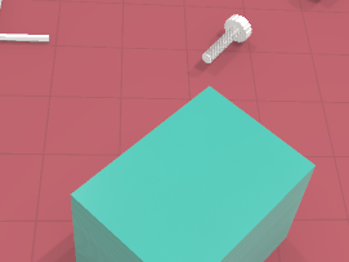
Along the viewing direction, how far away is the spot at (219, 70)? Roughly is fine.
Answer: About 35 cm from the camera.
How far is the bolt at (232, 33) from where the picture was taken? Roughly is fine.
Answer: It's roughly 35 cm from the lens.
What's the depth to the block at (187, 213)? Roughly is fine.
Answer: I'd estimate 23 cm.
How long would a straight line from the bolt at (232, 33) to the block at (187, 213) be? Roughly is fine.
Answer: About 15 cm.
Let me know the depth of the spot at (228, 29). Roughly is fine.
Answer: The camera is 36 cm from the spot at (228, 29).
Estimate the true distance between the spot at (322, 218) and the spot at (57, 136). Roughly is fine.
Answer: They're about 13 cm apart.
